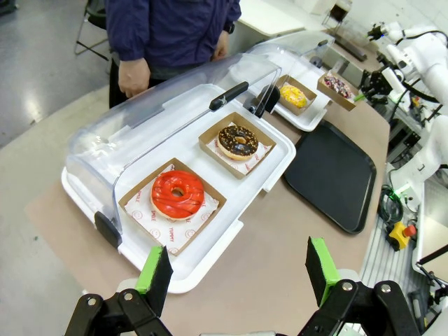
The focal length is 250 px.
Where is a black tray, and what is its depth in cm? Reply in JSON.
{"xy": [330, 171], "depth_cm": 64.9}
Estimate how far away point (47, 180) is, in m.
1.225
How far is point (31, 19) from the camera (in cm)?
197.8
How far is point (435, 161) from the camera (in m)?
0.762
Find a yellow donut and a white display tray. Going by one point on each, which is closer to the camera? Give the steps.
Yellow donut: at (290, 92), depth ≈ 74.2 cm
White display tray: at (197, 259), depth ≈ 40.6 cm
Depths: 40.6 < 74.2
Answer: white display tray
